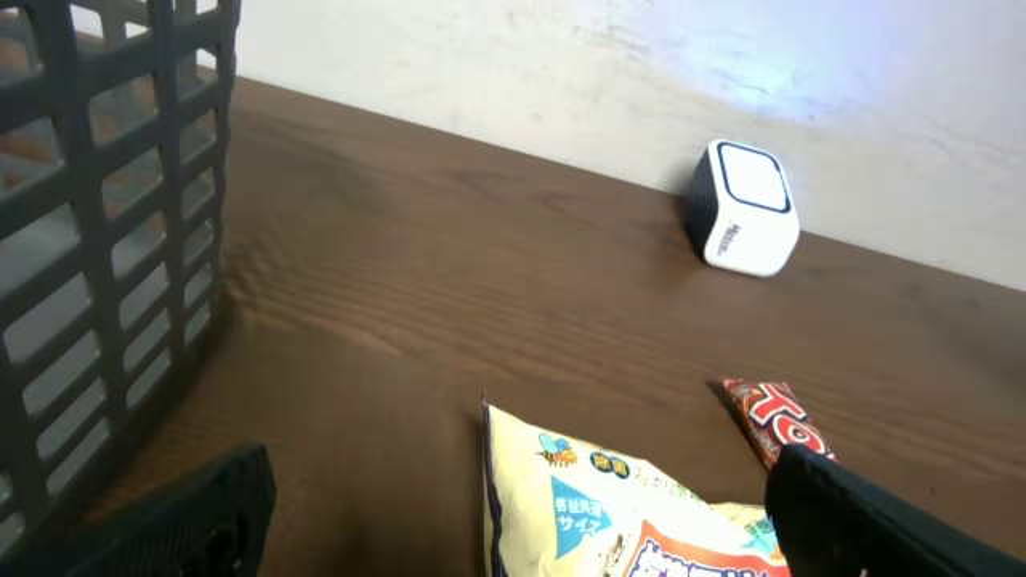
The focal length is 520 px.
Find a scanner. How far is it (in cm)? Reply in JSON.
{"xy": [749, 207], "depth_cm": 47.4}
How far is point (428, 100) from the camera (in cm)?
55.1
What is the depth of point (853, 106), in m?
0.542
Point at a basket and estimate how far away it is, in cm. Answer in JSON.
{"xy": [96, 225], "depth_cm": 13.9}
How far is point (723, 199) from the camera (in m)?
0.475
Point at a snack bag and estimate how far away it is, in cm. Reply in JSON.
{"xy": [624, 513], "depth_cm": 20.5}
